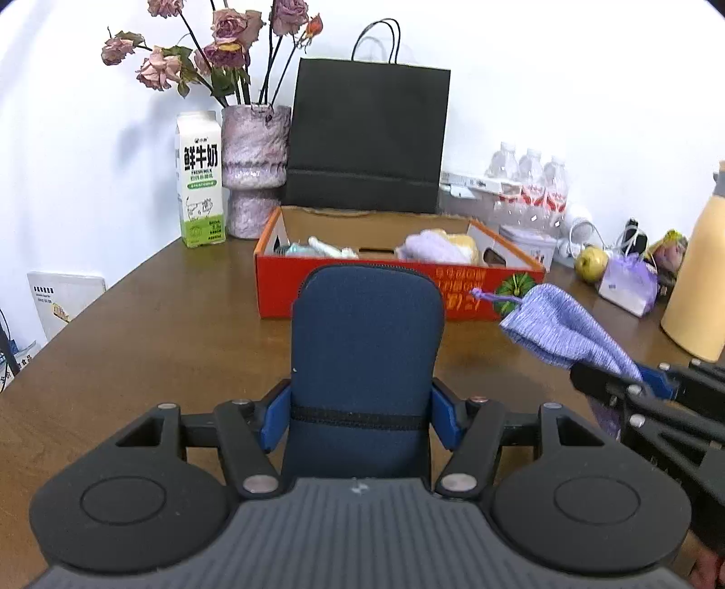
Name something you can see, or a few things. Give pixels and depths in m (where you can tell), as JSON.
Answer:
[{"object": "table", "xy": [181, 326], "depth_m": 0.317}, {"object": "red box", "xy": [332, 255]}, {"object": "blue pouch", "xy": [366, 363], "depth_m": 0.135}]

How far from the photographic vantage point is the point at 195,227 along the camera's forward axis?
20.23 inches

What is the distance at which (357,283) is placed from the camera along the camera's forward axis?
0.142 m

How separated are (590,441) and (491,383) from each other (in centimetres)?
21.7

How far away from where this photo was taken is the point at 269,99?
1.849 feet

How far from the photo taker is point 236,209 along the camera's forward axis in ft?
1.826

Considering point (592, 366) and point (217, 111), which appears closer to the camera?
point (592, 366)

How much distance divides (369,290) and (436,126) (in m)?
0.453

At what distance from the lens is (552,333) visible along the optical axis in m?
0.177

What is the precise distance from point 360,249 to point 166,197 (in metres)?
0.473

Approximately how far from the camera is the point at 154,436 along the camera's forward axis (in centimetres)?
7.9

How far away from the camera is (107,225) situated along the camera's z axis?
2.200 ft

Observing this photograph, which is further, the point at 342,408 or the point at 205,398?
the point at 205,398

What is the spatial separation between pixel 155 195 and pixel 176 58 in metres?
0.371

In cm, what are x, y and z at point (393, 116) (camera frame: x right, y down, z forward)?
(5.2, -29.8, 48.3)

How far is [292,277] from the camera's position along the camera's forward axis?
12.68 inches

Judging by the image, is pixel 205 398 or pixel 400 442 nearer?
pixel 400 442

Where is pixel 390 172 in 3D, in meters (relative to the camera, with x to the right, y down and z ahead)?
(0.048, -0.213, 0.523)
